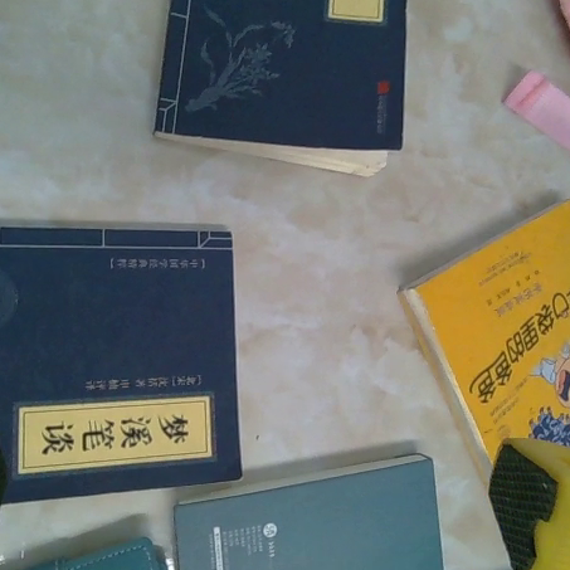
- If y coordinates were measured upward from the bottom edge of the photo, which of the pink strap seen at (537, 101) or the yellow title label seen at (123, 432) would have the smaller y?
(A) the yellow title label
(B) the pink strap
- A
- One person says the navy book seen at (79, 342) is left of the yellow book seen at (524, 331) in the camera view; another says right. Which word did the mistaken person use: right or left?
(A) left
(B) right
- B
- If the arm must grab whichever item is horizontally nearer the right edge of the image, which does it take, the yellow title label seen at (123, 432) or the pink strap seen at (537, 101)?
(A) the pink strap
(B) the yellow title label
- A
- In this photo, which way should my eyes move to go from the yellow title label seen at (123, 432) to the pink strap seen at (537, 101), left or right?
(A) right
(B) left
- A
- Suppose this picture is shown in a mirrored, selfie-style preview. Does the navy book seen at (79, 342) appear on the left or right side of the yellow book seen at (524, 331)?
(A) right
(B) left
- A
